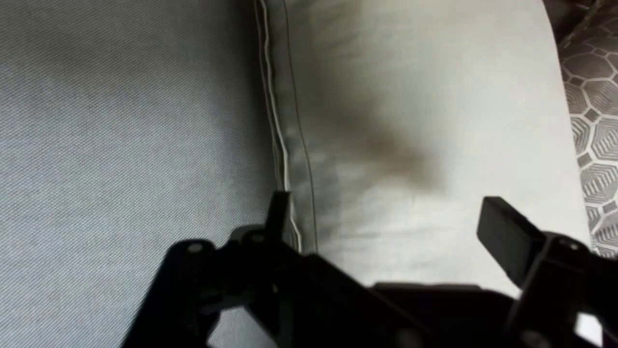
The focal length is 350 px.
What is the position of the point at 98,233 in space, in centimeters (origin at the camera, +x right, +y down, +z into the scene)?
(-13.6, 3.7, 22.5)

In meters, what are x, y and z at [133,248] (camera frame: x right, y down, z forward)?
(-0.118, 0.048, 0.233)

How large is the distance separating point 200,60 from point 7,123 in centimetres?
12.9

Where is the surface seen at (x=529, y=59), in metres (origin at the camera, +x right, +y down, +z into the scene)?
(0.163, -0.087, 0.266)

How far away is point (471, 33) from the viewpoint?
234 millimetres

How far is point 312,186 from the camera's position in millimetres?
216

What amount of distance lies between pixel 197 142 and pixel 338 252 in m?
0.136

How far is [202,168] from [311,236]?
10.4 cm

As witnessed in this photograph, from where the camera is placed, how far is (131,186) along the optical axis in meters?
0.239

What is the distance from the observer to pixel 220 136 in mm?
275

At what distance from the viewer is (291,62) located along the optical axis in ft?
0.737

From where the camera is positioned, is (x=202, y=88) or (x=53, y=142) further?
(x=202, y=88)

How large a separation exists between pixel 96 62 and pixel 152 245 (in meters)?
0.130

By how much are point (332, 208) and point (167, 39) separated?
180mm

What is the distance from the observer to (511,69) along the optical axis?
0.828ft

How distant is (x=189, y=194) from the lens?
0.843 ft

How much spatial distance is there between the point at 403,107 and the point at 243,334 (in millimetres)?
193

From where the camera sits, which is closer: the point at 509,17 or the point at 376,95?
the point at 376,95

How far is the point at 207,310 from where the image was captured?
10.8 centimetres

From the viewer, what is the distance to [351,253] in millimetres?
206

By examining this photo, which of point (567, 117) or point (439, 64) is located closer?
point (439, 64)
